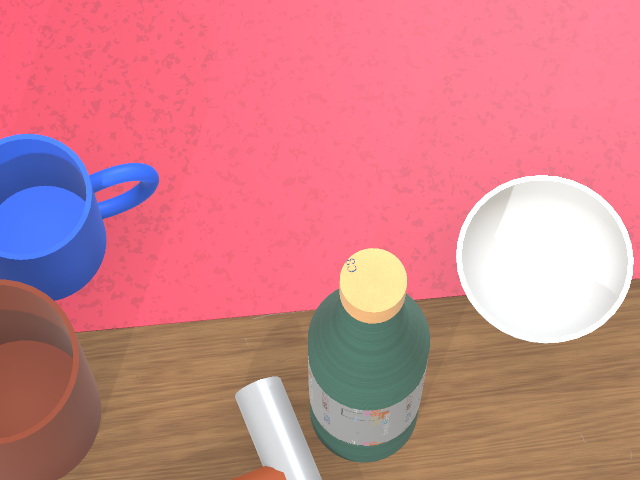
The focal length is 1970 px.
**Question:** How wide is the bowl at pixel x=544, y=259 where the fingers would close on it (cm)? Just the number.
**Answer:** 9.7

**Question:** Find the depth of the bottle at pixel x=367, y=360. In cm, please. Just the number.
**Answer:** 93.0

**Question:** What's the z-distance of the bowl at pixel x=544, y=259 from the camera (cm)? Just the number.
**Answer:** 111.8

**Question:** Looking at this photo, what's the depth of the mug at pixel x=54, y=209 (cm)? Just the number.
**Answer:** 112.9

